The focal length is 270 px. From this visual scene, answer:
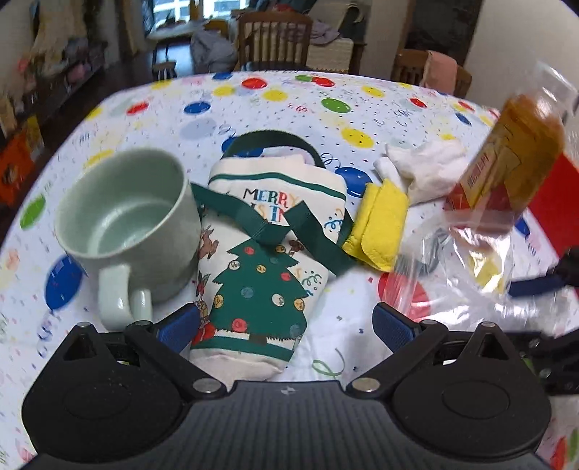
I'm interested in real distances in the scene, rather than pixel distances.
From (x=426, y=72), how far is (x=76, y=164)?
1.15 metres

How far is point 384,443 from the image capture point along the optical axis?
0.04 meters

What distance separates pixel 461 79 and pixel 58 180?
1.32 metres

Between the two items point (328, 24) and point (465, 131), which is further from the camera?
point (328, 24)

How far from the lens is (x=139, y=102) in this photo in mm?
344

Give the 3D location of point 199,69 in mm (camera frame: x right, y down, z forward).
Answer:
(-773, -1519, 1969)

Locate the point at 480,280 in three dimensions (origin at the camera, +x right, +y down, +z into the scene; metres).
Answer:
(0.167, 0.035, 0.189)

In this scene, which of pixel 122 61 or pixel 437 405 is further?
pixel 122 61

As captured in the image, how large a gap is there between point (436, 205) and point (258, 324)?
21.3 cm

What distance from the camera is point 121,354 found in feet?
0.25

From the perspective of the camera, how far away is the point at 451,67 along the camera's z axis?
778mm

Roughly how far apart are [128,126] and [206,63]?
2.08 metres

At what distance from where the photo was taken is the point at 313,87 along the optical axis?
0.39 m

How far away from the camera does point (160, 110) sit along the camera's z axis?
0.32 m

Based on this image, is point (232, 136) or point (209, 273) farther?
point (232, 136)

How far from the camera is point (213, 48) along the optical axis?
1740 mm

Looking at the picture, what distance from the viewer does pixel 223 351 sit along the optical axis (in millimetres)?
116
